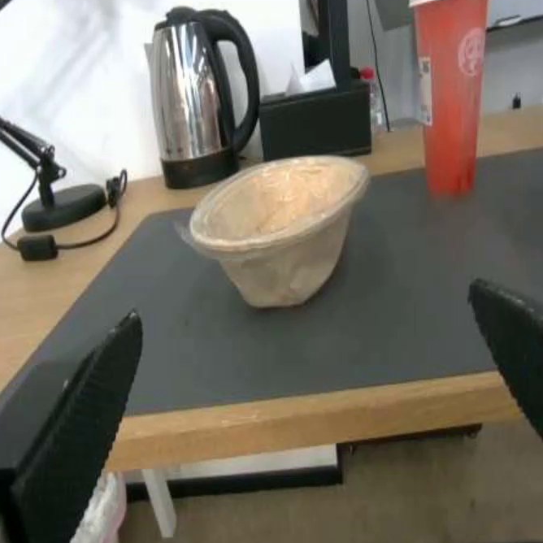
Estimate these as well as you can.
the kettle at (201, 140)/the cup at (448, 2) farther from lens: The kettle
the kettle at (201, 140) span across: 0.196 m
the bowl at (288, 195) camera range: 0.438 m
